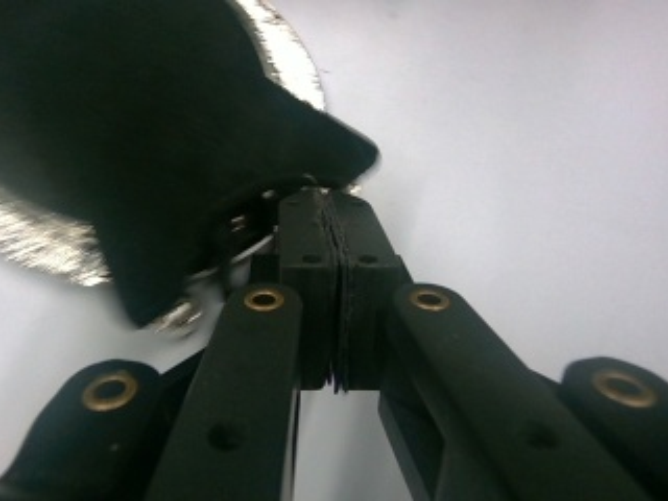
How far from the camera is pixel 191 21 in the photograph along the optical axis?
0.533 feet

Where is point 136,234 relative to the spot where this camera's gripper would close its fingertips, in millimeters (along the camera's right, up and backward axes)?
(-44, -1, -1)

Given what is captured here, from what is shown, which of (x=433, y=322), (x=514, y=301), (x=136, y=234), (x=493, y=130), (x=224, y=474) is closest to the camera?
(x=224, y=474)

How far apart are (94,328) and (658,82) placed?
0.669 feet

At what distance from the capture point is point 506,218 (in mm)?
142

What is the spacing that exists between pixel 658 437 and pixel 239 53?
0.505ft

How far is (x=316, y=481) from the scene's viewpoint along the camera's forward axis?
0.10 meters

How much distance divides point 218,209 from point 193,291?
0.02 m

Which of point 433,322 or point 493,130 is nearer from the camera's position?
point 433,322

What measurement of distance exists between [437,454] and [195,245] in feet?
0.22

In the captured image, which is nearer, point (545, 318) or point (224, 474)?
point (224, 474)

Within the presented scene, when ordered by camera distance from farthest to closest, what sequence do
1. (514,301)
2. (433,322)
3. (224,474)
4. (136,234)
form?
(514,301) > (136,234) > (433,322) > (224,474)

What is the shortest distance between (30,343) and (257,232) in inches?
2.65

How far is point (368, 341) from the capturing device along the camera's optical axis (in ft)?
0.28

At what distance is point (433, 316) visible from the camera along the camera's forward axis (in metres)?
0.07

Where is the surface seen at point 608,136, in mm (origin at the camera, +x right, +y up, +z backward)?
(91, 38, -159)

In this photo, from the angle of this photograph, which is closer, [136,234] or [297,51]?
[136,234]

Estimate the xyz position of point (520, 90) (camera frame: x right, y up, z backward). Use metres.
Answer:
(0.065, 0.056, -0.166)

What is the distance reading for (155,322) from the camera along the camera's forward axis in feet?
0.34

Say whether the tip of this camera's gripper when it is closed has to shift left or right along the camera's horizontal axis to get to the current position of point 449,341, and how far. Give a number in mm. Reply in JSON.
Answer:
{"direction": "right", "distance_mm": 22}

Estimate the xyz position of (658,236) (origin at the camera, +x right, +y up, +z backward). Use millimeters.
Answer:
(95, 4, -142)

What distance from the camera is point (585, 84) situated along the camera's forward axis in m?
0.17

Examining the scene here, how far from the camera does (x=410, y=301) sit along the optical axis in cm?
7.8

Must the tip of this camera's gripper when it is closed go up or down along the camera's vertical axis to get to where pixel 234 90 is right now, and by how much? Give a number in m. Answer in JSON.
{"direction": "up", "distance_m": 0.047}

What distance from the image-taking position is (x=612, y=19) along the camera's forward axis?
18.5 cm

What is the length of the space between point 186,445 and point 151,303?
0.06 meters

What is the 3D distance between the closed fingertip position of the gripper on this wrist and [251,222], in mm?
18
